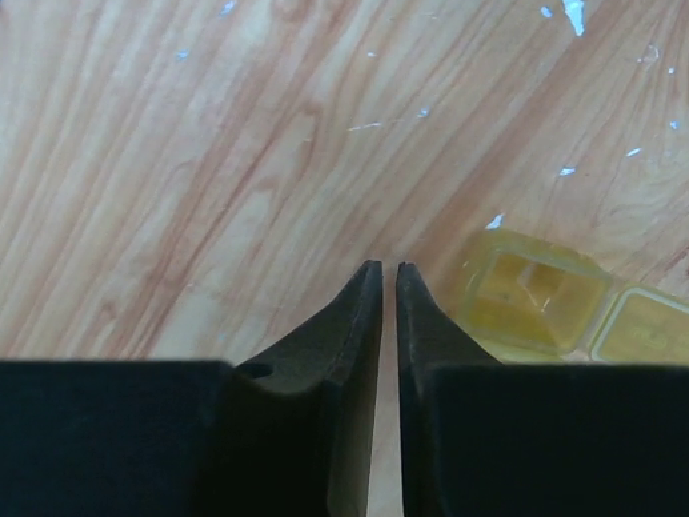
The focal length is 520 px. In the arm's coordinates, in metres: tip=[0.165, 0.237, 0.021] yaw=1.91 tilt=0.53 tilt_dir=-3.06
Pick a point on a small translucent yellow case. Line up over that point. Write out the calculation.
Small translucent yellow case: pixel (536, 301)
Spot straight below the gripper: (386, 262)
Gap right in the image ≈ 0.049 m
Gap up in the image ≈ -0.017 m
Image right, in the arm's axes = (cos(yaw), sin(yaw)) = (cos(1.91), sin(1.91)) = (-0.333, 0.943)
Image up, in the arm's axes = (-sin(yaw), cos(yaw)) = (-0.943, -0.333)
Move = gap right × image right + gap up × image up = 0.049 × (-0.333, 0.943) + (-0.017) × (-0.943, -0.333) = (0.000, 0.052) m
New position = tip + move = (0.165, 0.237) + (0.000, 0.052) = (0.165, 0.289) m
Distance to move = √(0.000² + 0.052²) = 0.052 m
Lined up to begin with (within 0.02 m)? 0.052 ≥ 0.02, so no
